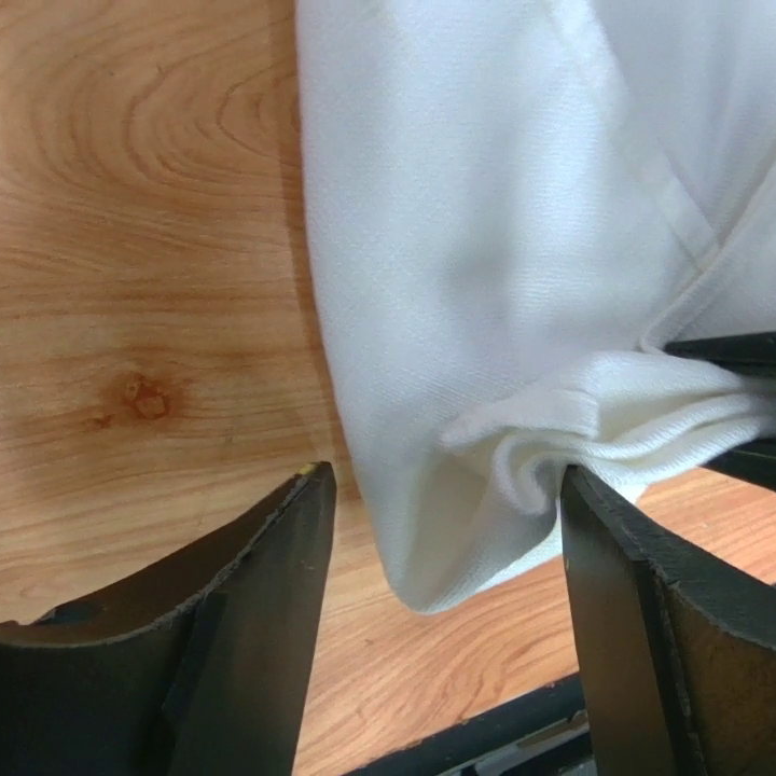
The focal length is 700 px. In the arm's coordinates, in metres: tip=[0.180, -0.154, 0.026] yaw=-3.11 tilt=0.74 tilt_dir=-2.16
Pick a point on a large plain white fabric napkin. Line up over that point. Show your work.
Large plain white fabric napkin: at (620, 176)
Spot straight below the gripper: (431, 471)
Gap right in the image ≈ 0.054 m
Gap up in the image ≈ 0.064 m
Image right, in the arm's axes = (cos(yaw), sin(yaw)) = (cos(-3.11), sin(-3.11)) = (-1.000, -0.032)
Image up, in the arm's axes = (-sin(yaw), cos(yaw)) = (0.032, -1.000)
Move = gap right × image right + gap up × image up = 0.054 × (-1.000, -0.032) + 0.064 × (0.032, -1.000) = (-0.052, -0.066) m
Goal = tip + move = (0.180, -0.154) + (-0.052, -0.066) = (0.128, -0.220) m
Distance to move = √((-0.052)² + (-0.066)²) = 0.084 m
Lined up before moving (within 0.02 m)? 0.084 ≥ 0.02, so no
